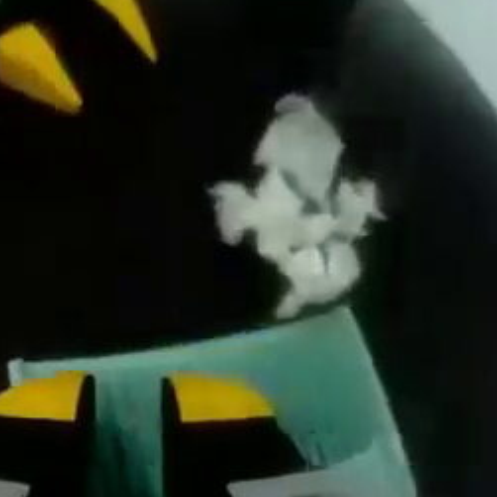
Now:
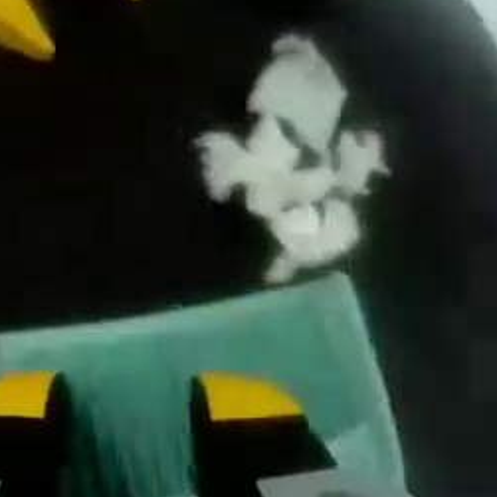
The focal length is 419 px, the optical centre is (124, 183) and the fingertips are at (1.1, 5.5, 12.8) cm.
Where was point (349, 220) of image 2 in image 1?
[350, 260]
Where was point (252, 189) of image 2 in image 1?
[261, 233]
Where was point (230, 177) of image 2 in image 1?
[241, 222]
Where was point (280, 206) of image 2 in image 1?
[287, 249]
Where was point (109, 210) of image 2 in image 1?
[131, 252]
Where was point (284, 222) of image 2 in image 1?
[291, 263]
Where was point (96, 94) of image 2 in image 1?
[118, 145]
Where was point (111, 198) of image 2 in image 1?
[133, 241]
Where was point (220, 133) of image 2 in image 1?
[232, 183]
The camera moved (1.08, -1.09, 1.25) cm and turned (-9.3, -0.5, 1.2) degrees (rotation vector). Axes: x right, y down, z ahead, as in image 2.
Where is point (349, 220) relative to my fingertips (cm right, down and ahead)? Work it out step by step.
In image 1: (350, 260)
Lens distortion: too large to triangulate
Estimated depth ≈ 16.3 cm
Right of the camera ≈ 9.8 cm
Down from the camera ≈ 1.6 cm
From the fingertips = (right, down, depth) - fingertips = (9.8, 1.6, 16.3) - (1.1, 5.5, 12.8) = (8.7, -3.9, 3.5) cm
Would the fingertips close on that exact spot? no
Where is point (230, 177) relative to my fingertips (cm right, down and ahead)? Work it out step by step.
In image 1: (241, 222)
Lens distortion: too large to triangulate
Estimated depth ≈ 17.6 cm
Right of the camera ≈ 4.6 cm
Down from the camera ≈ -0.3 cm
From the fingertips = (right, down, depth) - fingertips = (4.6, -0.3, 17.6) - (1.1, 5.5, 12.8) = (3.5, -5.8, 4.8) cm
Would the fingertips close on that exact spot? no
